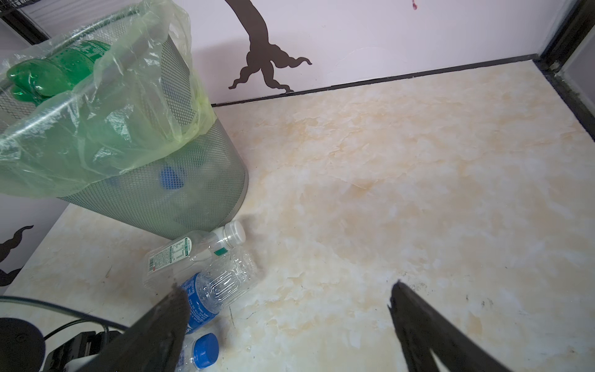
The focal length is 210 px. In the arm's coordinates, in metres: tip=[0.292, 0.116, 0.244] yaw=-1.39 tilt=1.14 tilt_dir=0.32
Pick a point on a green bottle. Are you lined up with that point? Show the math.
Green bottle: pixel (42, 78)
Going straight down, the gripper lands at: (337, 329)
Error right in the image ≈ -0.325 m
Error up in the image ≈ 0.252 m
Image right, in the arm's axes = (cos(yaw), sin(yaw)) = (cos(-1.39), sin(-1.39)) = (0.180, -0.984)
Image up, in the arm's axes = (-sin(yaw), cos(yaw)) = (0.984, 0.180)
Move = error right × image right + error up × image up = -0.325 × (0.180, -0.984) + 0.252 × (0.984, 0.180) = (0.189, 0.365) m
New position = tip + move = (0.292, 0.116) + (0.189, 0.365) = (0.481, 0.481) m
Length of the move = √(0.189² + 0.365²) = 0.411 m
Lined up (within 0.02 m)? 0.411 ≥ 0.02, so no
